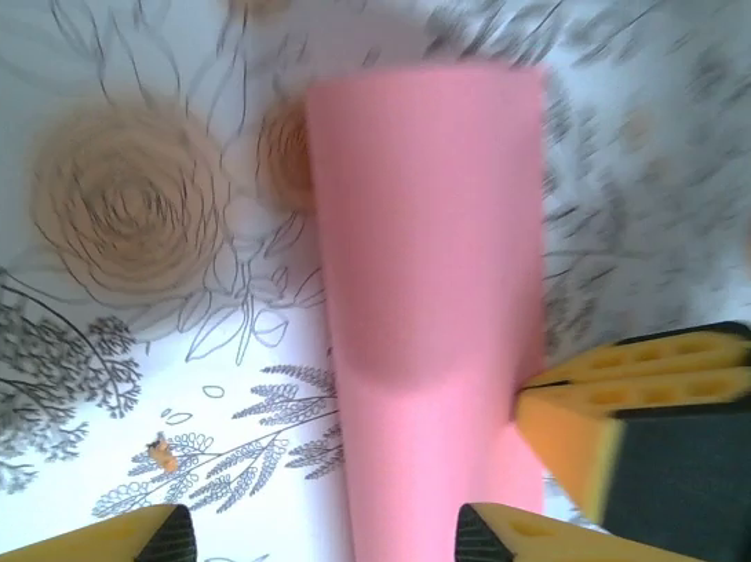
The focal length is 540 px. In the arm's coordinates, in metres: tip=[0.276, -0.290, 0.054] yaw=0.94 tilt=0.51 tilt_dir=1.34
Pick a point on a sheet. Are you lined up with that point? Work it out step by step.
Sheet: at (32, 361)
Going straight down, the gripper lands at: (235, 426)
Offset right in the picture ≈ -0.043 m
Offset up in the picture ≈ 0.025 m
Picture right, in the arm's axes = (cos(yaw), sin(yaw)) = (cos(0.94), sin(0.94)) = (0.590, 0.808)
Picture up, in the arm's axes = (-sin(yaw), cos(yaw)) = (-0.808, 0.590)
Move = offset right × picture right + offset up × picture up = -0.043 × (0.590, 0.808) + 0.025 × (-0.808, 0.590) = (-0.046, -0.020) m
Target = tip + move = (0.276, -0.290) + (-0.046, -0.020) = (0.230, -0.310) m
Distance to move = √((-0.046)² + (-0.020)²) = 0.050 m
Lined up (within 0.02 m)? 0.050 ≥ 0.02, so no
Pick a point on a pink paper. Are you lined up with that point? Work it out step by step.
Pink paper: at (427, 159)
Going straight down, the gripper lands at: (235, 426)
Offset right in the picture ≈ 0.045 m
Offset up in the picture ≈ 0.064 m
Picture right, in the arm's axes = (cos(yaw), sin(yaw)) = (cos(0.94), sin(0.94)) = (0.590, 0.808)
Picture up, in the arm's axes = (-sin(yaw), cos(yaw)) = (-0.808, 0.590)
Move = offset right × picture right + offset up × picture up = 0.045 × (0.590, 0.808) + 0.064 × (-0.808, 0.590) = (-0.025, 0.074) m
Target = tip + move = (0.276, -0.290) + (-0.025, 0.074) = (0.251, -0.216) m
Distance to move = √((-0.025)² + 0.074²) = 0.078 m
Lined up (within 0.02 m)? 0.078 ≥ 0.02, so no
